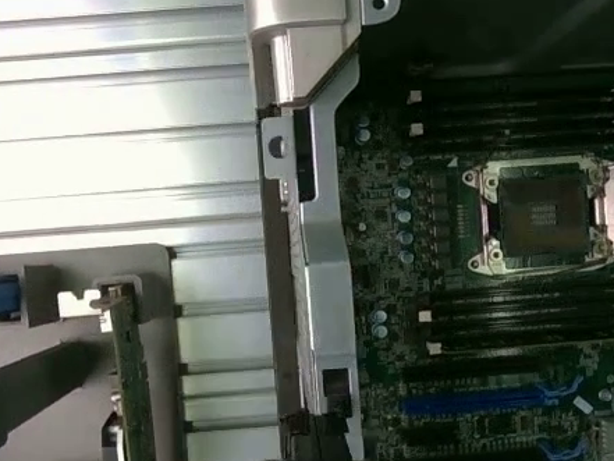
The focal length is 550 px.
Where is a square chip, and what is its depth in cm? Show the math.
Position in the image: (543, 209)
Opposite edges: (500, 218), (587, 213)
Apparent size = sqrt((587 - 500)^2 + (218 - 213)^2) = 87 px
Physical size: about 5.8 cm
Depth = focal length * physical size / apparent size = 550 * 5.8 / 87 = 36.7 cm
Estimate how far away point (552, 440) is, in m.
0.360
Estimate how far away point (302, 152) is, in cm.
21.9
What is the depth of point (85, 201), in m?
0.370
